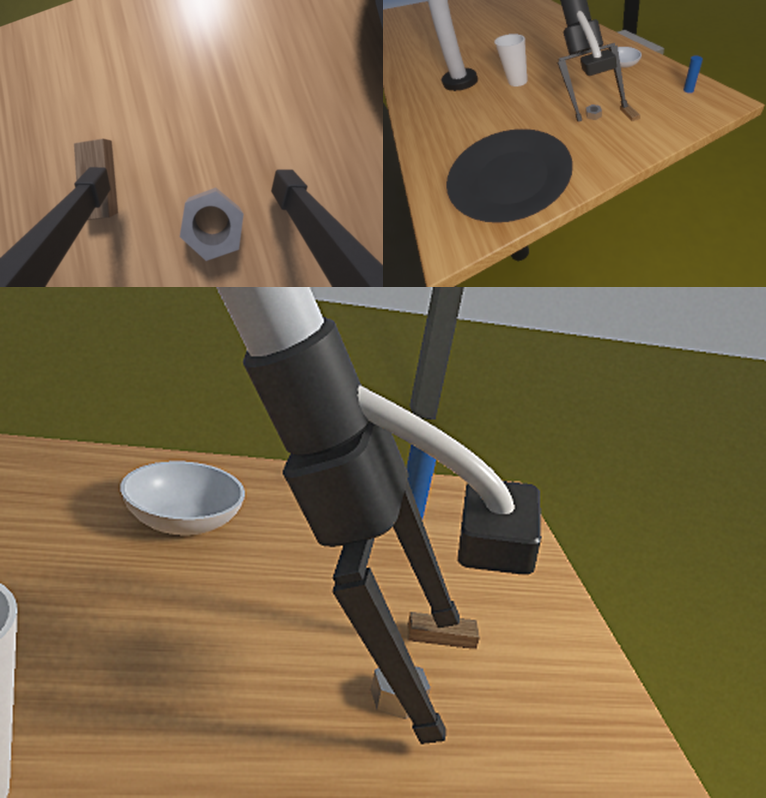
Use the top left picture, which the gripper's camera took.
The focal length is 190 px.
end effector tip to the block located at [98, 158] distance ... 0.06 m.
